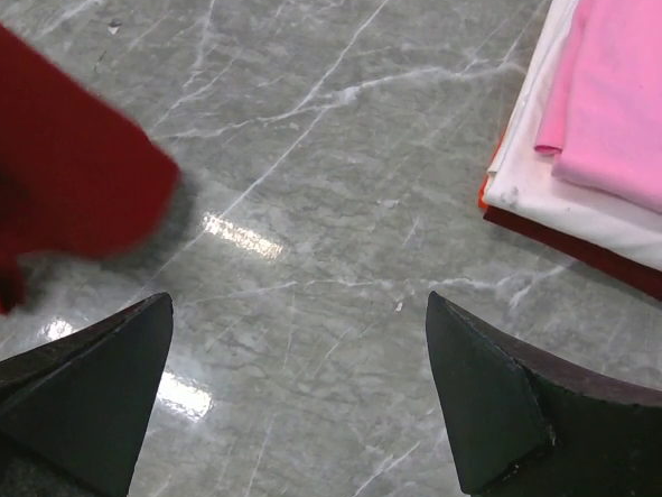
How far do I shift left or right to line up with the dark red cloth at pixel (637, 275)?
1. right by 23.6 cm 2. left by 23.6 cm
1. right by 23.6 cm
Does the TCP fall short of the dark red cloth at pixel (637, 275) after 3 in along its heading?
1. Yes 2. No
1. Yes
